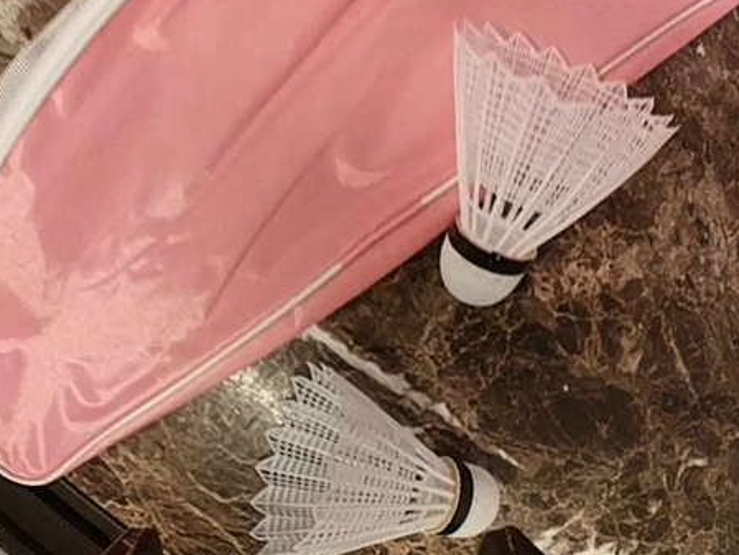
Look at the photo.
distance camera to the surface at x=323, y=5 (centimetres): 16.5
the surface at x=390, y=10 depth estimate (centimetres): 16.7
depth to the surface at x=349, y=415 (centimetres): 18.1
